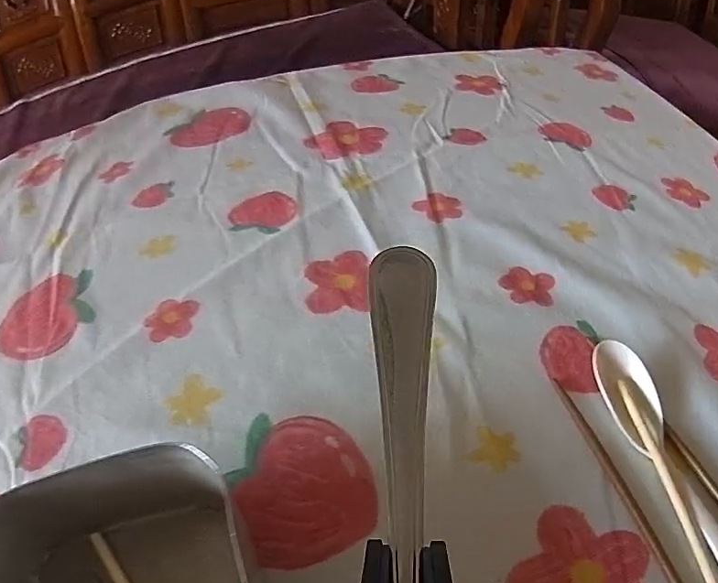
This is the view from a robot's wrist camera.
Along the viewing direction, how far away is the cream spoon? -> 9.8 inches.
Report the depth value at the strawberry-and-flower tablecloth near (132, 236). -> 15.6 inches.
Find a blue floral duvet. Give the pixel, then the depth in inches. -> I don't see any blue floral duvet in this image.
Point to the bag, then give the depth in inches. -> The camera can't see the bag from here.
